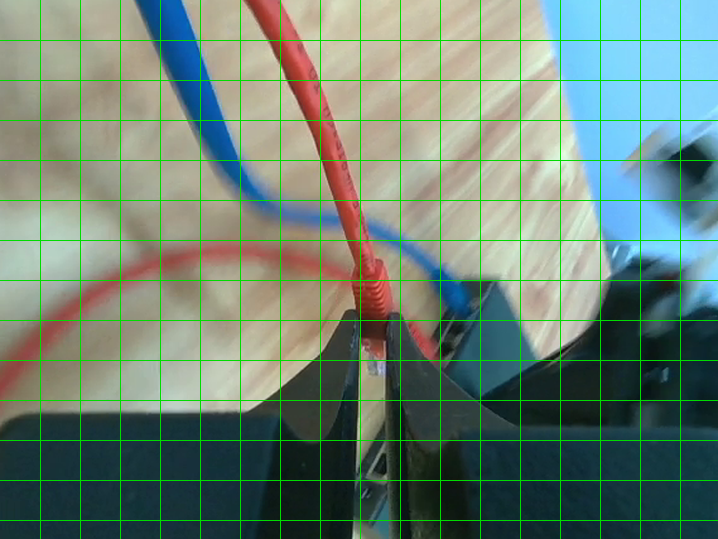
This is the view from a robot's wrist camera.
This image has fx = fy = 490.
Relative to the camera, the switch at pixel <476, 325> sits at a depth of 0.282 metres.
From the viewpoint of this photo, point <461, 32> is 0.317 metres away.
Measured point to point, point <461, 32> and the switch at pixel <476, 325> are 0.192 metres apart.
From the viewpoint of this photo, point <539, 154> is 0.401 metres away.
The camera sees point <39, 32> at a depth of 0.151 metres.
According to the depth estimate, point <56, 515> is 0.031 metres from the camera.
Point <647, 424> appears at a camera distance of 0.188 metres.
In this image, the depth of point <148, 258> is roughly 0.175 metres.
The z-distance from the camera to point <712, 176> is 0.169 metres.
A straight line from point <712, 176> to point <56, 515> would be 0.207 metres long.
